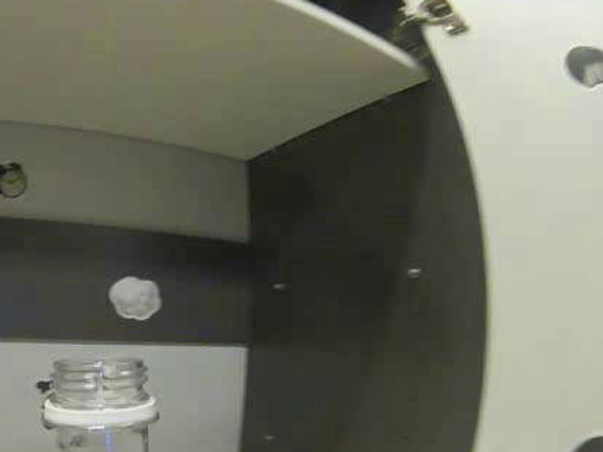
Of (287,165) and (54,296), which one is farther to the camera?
(287,165)

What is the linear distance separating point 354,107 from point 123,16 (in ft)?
0.71

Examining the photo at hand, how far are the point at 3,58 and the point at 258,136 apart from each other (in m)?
0.26

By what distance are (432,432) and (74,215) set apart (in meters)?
0.35

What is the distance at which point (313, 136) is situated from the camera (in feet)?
1.50

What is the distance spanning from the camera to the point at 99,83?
13.24 inches

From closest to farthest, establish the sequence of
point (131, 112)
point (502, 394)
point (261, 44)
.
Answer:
point (502, 394)
point (261, 44)
point (131, 112)

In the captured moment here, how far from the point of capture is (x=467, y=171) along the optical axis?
1.040 feet

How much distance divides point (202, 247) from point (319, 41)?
260 mm

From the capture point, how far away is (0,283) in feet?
1.05

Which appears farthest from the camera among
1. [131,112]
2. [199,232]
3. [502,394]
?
[199,232]

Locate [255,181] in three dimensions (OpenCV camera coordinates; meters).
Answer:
(-0.048, -0.055, 0.518)

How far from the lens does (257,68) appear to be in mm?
346

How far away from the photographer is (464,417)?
0.882 feet

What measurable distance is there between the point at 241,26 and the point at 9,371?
35.7cm

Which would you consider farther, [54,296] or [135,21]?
[54,296]

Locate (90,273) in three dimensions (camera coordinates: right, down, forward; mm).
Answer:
(-185, 44, 375)

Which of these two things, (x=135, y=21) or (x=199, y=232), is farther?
(x=199, y=232)

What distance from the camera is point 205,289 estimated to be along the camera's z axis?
1.481 feet

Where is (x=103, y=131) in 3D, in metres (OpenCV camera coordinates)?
(-0.179, -0.111, 0.415)

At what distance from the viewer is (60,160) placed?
0.38 metres

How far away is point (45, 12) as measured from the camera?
0.24 m

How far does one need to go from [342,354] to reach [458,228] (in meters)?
0.15
